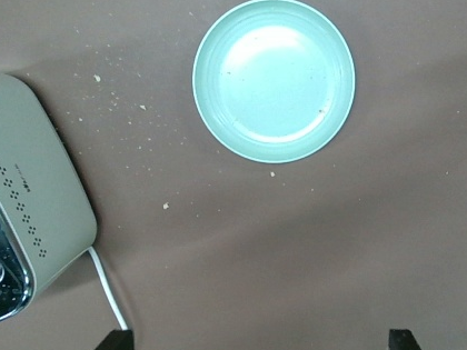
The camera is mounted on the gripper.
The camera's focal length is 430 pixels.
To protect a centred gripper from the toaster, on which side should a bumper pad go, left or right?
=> left
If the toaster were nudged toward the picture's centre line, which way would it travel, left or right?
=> right
